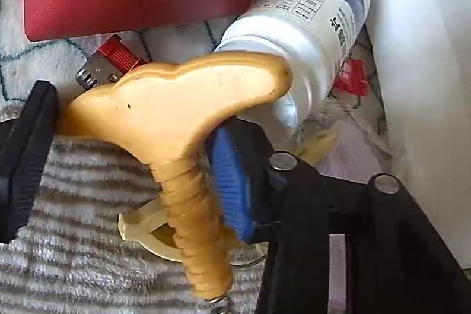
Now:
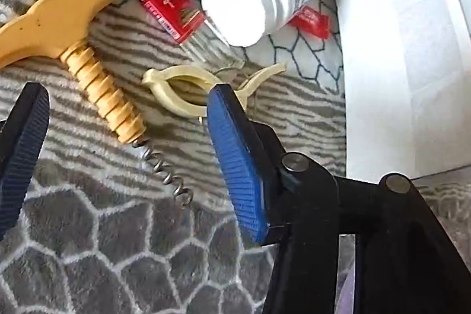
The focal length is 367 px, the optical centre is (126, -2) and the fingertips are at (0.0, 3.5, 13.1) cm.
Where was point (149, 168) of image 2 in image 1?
out of view
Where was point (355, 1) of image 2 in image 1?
[400, 39]
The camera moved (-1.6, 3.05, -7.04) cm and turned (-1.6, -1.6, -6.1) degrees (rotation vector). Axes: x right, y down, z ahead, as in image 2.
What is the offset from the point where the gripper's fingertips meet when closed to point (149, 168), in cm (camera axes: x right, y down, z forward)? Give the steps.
Match in image 1: out of view, so can't triangulate
Depth ≈ 15.8 cm
Right of the camera ≈ 1.1 cm
Down from the camera ≈ 7.9 cm
Offset = (right, down, depth) - fingertips = (1.1, 7.9, 15.8) - (0.0, 3.5, 13.1) = (1.1, 4.4, 2.7) cm
Between the fingers? no
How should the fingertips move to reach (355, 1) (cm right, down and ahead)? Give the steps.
Match in image 1: (400, 39)
Lens distortion: too large to triangulate
Depth ≈ 22.5 cm
Right of the camera ≈ 16.3 cm
Down from the camera ≈ 0.2 cm
Offset = (right, down, depth) - fingertips = (16.3, 0.2, 22.5) - (0.0, 3.5, 13.1) = (16.3, -3.3, 9.4) cm
Between the fingers? no
